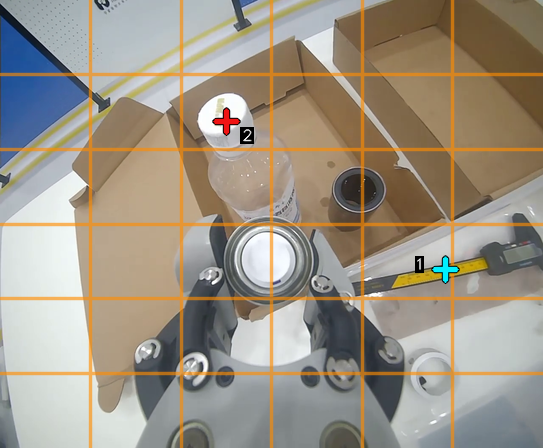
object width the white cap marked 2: 0.028 m.
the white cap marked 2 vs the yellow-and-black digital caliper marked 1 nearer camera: The white cap.
